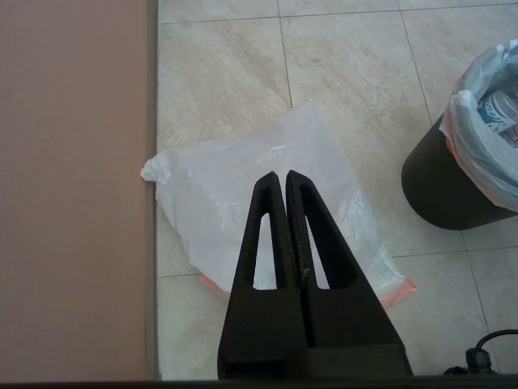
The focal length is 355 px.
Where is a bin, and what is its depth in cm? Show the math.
Location: (440, 188)
Endpoints: (415, 146), (477, 226)
Span in the image = √((477 − 415)² + (226 − 146)²) = 101 px
Real span ≈ 18.1 cm
Distance from the camera = focal length × real span / span in the image = 355 × 18.1 / 101 = 63.6 cm
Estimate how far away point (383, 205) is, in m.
0.722
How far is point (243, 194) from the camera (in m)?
0.571
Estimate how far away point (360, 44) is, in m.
0.870
